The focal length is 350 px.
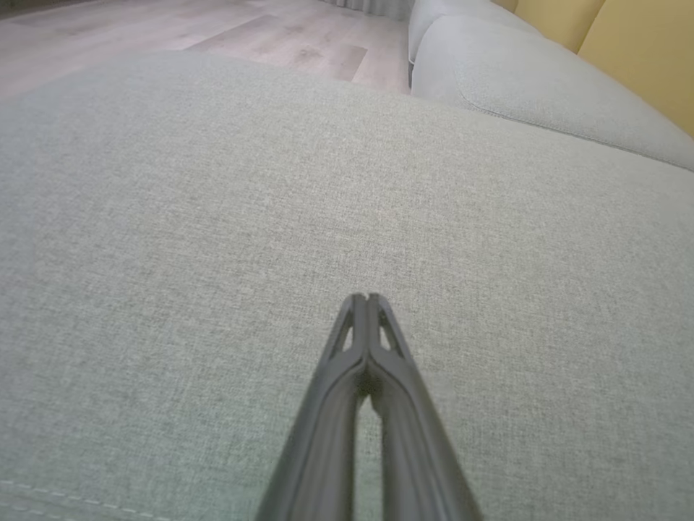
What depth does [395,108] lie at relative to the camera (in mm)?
359

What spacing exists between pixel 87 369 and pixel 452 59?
923 millimetres

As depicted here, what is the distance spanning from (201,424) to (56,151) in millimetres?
206

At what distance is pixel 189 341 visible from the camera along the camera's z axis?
0.496ft

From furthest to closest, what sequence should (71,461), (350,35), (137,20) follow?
(350,35), (137,20), (71,461)

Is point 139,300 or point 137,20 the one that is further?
point 137,20

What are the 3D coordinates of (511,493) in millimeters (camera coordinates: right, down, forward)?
(64, 91, 129)

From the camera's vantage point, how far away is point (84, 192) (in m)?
0.200

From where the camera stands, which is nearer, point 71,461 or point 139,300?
point 71,461

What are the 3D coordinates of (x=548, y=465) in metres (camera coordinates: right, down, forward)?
(0.084, 0.085, 0.137)

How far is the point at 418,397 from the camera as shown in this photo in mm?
67

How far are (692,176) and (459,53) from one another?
616 millimetres

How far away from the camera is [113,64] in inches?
14.03

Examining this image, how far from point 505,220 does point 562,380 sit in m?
0.112

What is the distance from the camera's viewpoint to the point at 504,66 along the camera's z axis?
71.6cm

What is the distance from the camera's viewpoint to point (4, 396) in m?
0.127

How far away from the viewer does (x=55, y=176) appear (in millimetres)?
208

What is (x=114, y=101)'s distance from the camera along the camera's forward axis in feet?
0.940

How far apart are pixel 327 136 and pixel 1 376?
236mm

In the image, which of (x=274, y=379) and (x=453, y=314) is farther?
(x=453, y=314)

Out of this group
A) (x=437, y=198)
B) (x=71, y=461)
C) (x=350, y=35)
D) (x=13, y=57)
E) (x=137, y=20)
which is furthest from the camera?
(x=350, y=35)

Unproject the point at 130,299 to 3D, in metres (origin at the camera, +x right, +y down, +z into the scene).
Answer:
(-0.097, 0.017, 0.160)

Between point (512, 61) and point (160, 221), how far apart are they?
0.825 m
